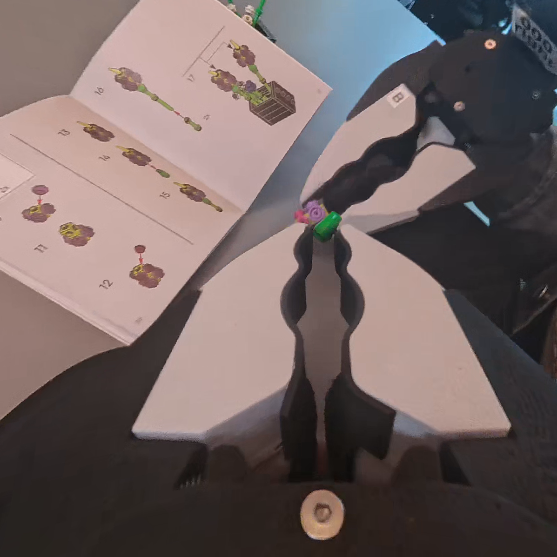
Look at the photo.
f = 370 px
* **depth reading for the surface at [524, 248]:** 0.285 metres
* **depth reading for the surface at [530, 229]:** 0.269 metres
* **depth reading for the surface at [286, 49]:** 0.359 metres
